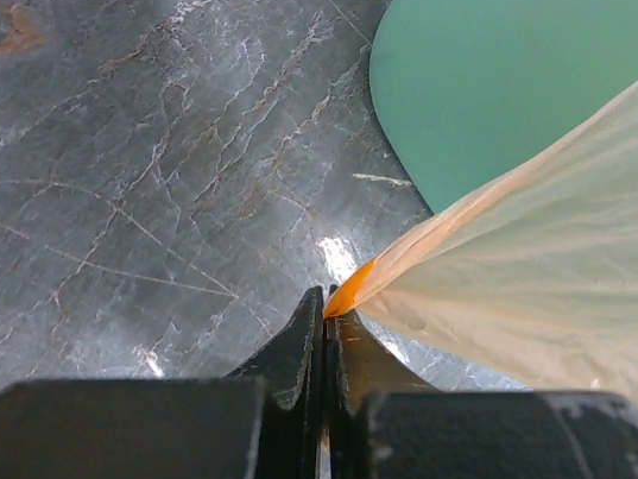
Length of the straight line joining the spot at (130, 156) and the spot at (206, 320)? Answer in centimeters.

7.3 cm

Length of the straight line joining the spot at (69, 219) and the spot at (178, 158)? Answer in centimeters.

4.4 cm

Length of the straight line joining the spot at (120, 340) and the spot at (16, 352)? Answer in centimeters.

3.5 cm

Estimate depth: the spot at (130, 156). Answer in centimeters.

17.2 cm

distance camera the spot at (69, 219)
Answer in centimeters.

16.7 cm

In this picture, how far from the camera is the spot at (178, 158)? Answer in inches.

7.1 in

